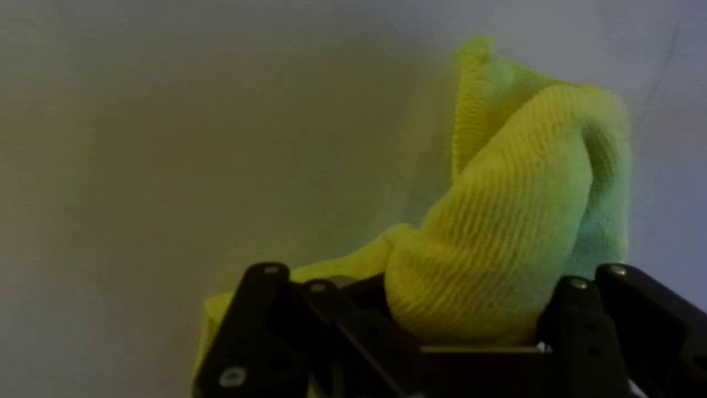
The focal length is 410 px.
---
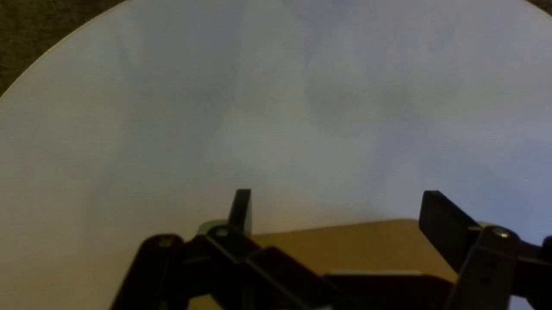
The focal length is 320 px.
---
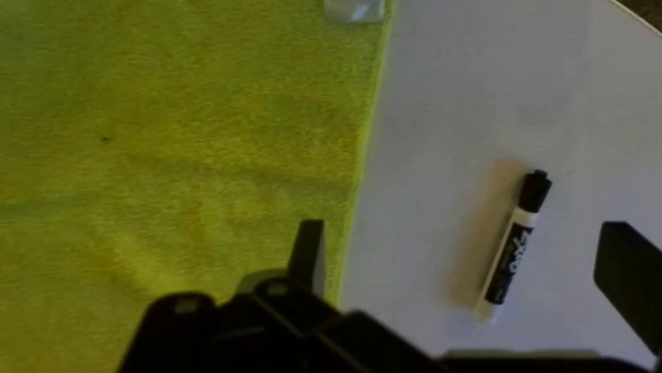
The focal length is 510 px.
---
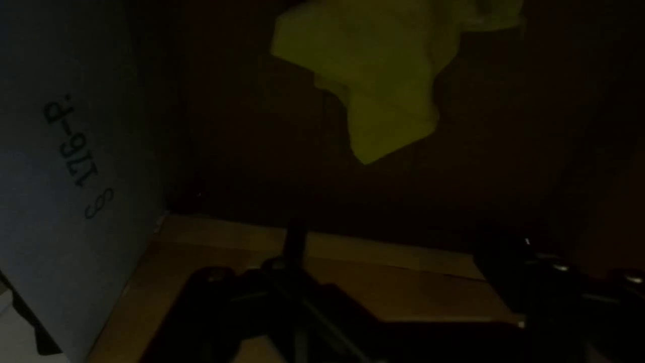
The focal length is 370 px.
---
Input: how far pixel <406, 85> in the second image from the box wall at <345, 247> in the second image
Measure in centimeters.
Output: 26.1 cm
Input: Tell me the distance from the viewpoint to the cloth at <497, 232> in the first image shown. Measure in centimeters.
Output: 11.1 cm
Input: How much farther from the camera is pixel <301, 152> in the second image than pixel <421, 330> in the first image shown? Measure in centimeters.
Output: 39.8 cm
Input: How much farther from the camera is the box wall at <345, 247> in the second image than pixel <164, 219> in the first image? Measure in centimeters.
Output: 31.1 cm
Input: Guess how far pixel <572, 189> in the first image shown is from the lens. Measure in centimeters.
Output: 11.5 cm
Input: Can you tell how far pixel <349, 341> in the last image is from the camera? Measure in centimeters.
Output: 8.0 cm
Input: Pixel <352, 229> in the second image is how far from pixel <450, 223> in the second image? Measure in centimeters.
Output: 42.0 cm
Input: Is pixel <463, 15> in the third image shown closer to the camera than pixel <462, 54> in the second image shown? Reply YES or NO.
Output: YES
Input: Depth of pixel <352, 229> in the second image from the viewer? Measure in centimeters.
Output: 53.8 cm
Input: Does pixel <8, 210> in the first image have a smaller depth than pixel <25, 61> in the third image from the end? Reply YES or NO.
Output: YES
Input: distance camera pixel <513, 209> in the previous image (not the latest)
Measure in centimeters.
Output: 36.0 cm
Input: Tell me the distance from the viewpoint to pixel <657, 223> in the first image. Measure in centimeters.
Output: 18.5 cm
